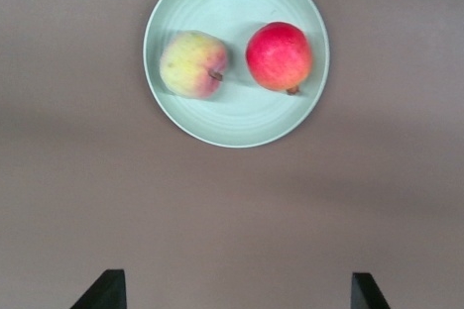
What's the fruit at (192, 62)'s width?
7.3 cm
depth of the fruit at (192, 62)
43.2 cm
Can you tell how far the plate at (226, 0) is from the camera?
47.2 cm
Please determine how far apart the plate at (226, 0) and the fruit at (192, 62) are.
10.0 cm
